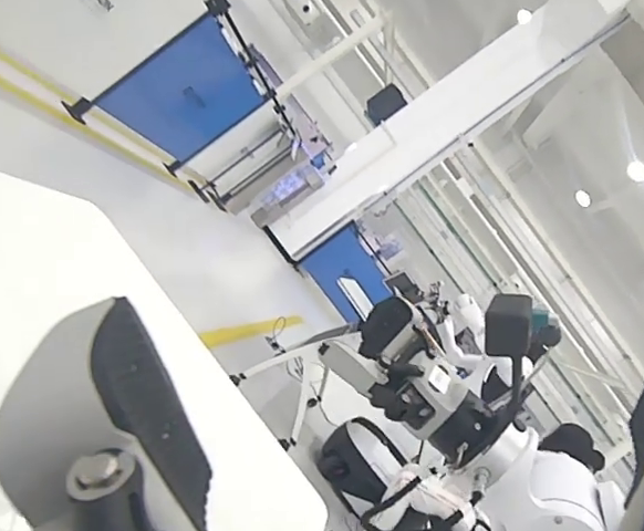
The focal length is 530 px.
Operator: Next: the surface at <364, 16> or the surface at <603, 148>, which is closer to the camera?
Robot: That's the surface at <603, 148>.
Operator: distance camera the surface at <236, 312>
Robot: It's about 361 centimeters away.
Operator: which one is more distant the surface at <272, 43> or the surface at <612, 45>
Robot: Farther: the surface at <272, 43>
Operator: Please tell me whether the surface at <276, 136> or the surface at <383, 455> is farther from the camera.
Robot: I think the surface at <276, 136>.
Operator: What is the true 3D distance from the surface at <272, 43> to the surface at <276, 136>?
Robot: They're about 108 centimeters apart.
